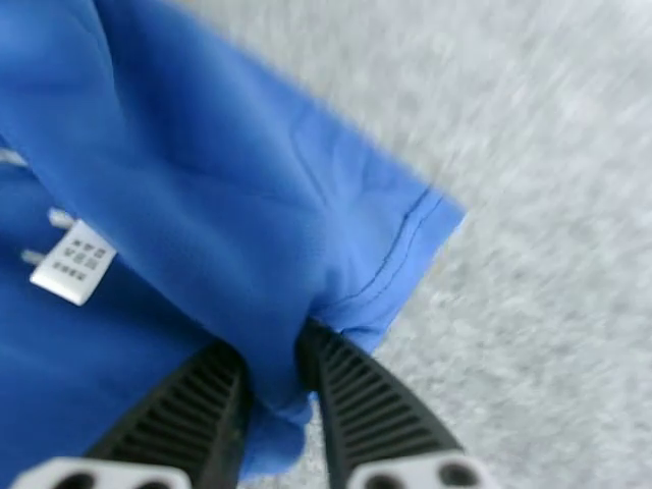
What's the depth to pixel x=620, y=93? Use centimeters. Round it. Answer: 23 cm
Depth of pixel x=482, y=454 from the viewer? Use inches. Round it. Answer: 6 in
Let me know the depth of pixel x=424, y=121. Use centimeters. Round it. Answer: 20 cm
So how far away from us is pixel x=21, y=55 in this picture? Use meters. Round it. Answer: 0.13 m
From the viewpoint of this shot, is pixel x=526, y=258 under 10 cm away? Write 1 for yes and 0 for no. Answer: 0
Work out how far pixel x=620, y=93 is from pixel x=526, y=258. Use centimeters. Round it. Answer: 11 cm
